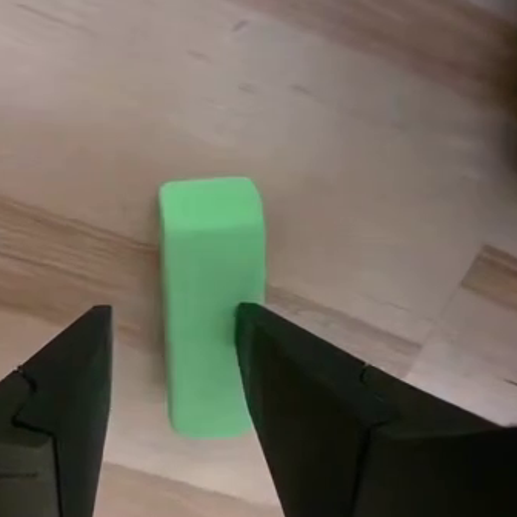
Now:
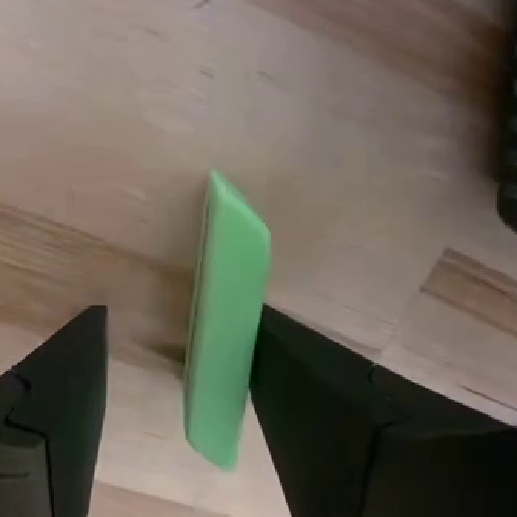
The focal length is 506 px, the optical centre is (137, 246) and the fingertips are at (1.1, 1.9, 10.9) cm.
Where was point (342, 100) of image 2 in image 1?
[374, 108]
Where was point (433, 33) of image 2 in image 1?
[463, 41]
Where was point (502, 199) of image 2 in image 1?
out of view
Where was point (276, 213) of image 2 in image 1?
[308, 216]
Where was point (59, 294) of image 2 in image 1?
[111, 297]
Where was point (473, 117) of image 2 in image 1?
[505, 119]
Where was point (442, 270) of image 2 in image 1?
[481, 266]
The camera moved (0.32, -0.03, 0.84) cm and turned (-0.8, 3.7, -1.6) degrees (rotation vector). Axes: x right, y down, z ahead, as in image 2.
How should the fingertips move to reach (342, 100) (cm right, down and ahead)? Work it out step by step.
Same point in image 1: (374, 108)
Lens distortion: small
Without the rotation = (374, 108) rotated by (0.8, -3.7, 1.6) degrees = (340, 110)
Disparity in y = 110 - 100 = 10 px
Pixels from centre = 110 - 246 = -136 px
Depth = (focal length * move down - pixels from centre * move ahead) / disparity = (506 * (-0.03) - (-136) * 0.84) / 10 = (-15.18 - (-114.24)) / 10 = 99.06 / 10 = 9.9 cm
Right of the camera = (x - centre x) * depth / focal length = (342 - 137) * 9.9 / 506 = 4.0 cm
Down from the camera = (y - centre y) * depth / focal length = (100 - 246) * 9.9 / 506 = -2.9 cm
Offset = (right, down, depth) - fingertips = (4.0, -2.9, 9.9) - (1.1, 1.9, 10.9) = (2.9, -4.8, -1.0) cm
Would the fingertips close on that exact spot? no
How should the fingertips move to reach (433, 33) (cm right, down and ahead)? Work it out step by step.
Same point in image 1: (463, 41)
Lens distortion: small
Without the rotation = (463, 41) rotated by (0.8, -3.7, 1.6) degrees = (426, 49)
Disparity in y = 49 - 33 = 16 px
Pixels from centre = 49 - 246 = -197 px
Depth = (focal length * move down - pixels from centre * move ahead) / disparity = (506 * (-0.03) - (-197) * 0.84) / 16 = (-15.18 - (-165.48)) / 16 = 150.3 / 16 = 9.4 cm
Right of the camera = (x - centre x) * depth / focal length = (433 - 137) * 9.4 / 506 = 5.5 cm
Down from the camera = (y - centre y) * depth / focal length = (33 - 246) * 9.4 / 506 = -4.0 cm
Offset = (right, down, depth) - fingertips = (5.5, -4.0, 9.4) - (1.1, 1.9, 10.9) = (4.4, -5.9, -1.5) cm
Would the fingertips close on that exact spot? no
